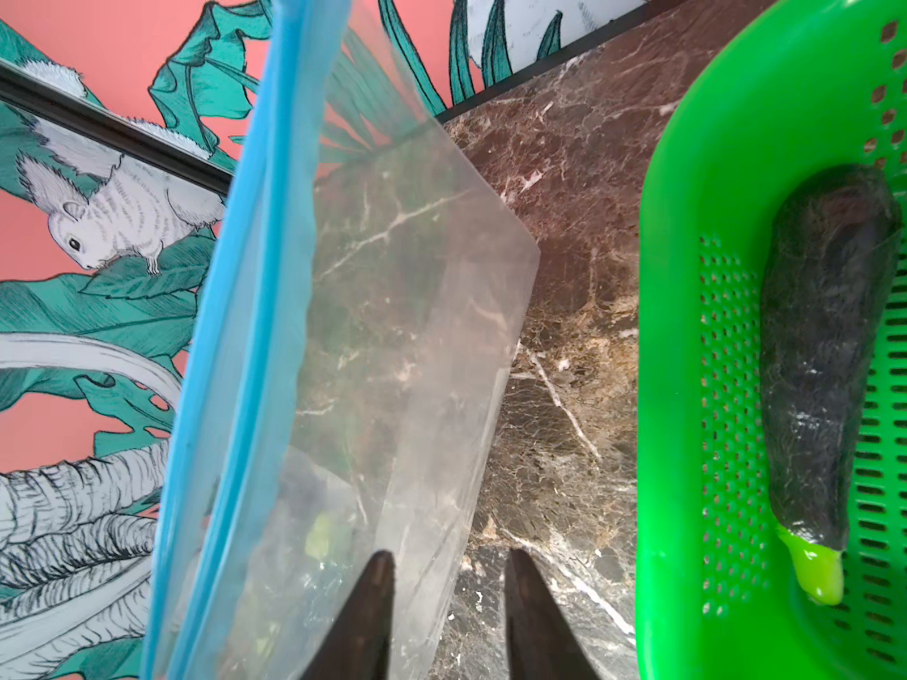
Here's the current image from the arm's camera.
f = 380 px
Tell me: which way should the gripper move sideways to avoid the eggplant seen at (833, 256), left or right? left
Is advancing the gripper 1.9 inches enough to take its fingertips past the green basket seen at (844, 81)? no
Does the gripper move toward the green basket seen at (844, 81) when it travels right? yes
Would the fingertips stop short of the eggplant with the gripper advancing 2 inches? yes
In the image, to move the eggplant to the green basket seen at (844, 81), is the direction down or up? up
